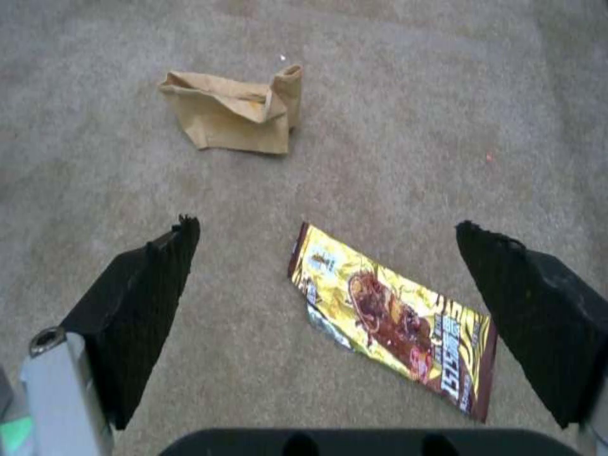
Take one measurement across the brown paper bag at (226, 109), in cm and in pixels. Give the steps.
Actual span ≈ 16.6 cm
Edge pixels: (173, 109), (299, 109)
Span in the image = 299 - 173 = 126 px
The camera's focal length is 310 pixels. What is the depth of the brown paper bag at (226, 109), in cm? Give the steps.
Distance = focal length * actual span / span in the image = 310 * 16.6 / 126 = 40.8 cm
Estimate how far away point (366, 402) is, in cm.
28.6
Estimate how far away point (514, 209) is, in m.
0.380
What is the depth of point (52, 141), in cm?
43.2
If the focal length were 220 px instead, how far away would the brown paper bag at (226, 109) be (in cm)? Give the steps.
Distance = focal length * actual span / span in the image = 220 * 16.6 / 126 = 29.0 cm
